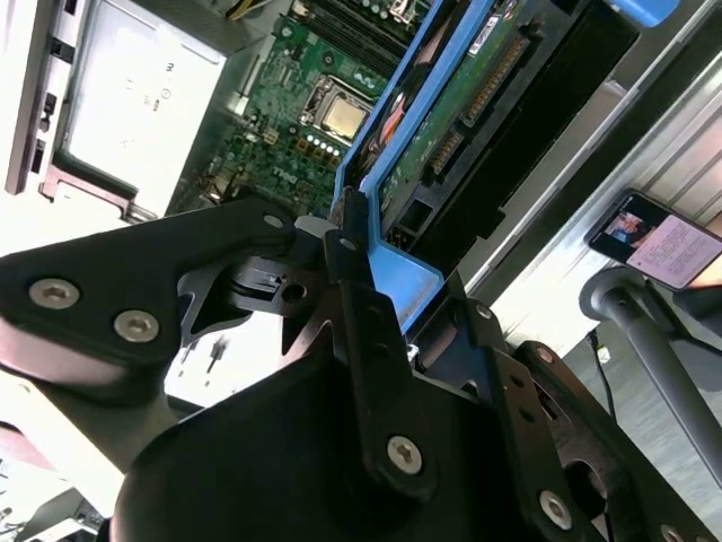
point (x=285, y=456) range from camera (centimetres):
6.3
larger camera distance point (x=170, y=254) or point (x=403, y=243):
point (x=403, y=243)
further back: the disk at (x=452, y=124) or point (x=95, y=440):
disk at (x=452, y=124)
